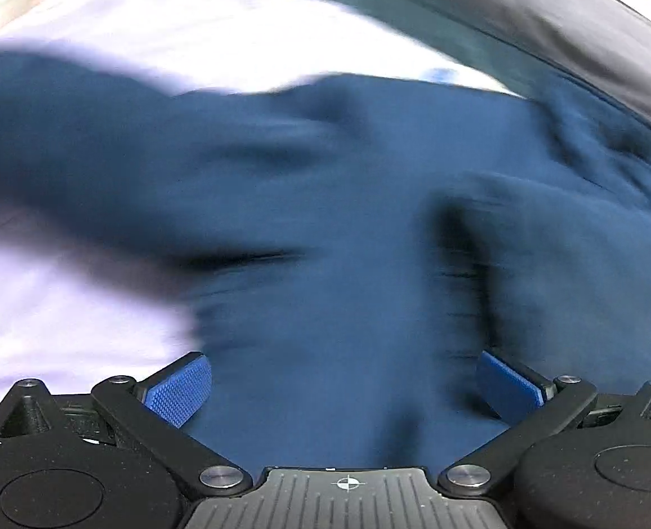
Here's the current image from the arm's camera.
(1) How far is pixel [225, 143] from where the picture was taken, in centimeters? No need to be exact. Number only.
Solution: 20
(2) how far away is the sheet seen at [18, 315] from the camera in this shot
I need it in centimeters. No need to be exact. Number only.
Solution: 20
(3) Estimate the distance that separates the sheet seen at [18, 315] and the jacket seen at [340, 220]. I need it in centimeters. No need to be exact. Number only.
Solution: 20
(4) Which sits closer to the camera, the jacket seen at [340, 220] or pixel [234, 421], in this frame?
Solution: pixel [234, 421]
(5) Straight-line distance, pixel [50, 74] to pixel [486, 146], in centimeters? No need to be exact. Number only.
Solution: 30
(6) Pixel [485, 368] is how far from the camera, in centimeters? No need to be exact. Number only.
Solution: 12
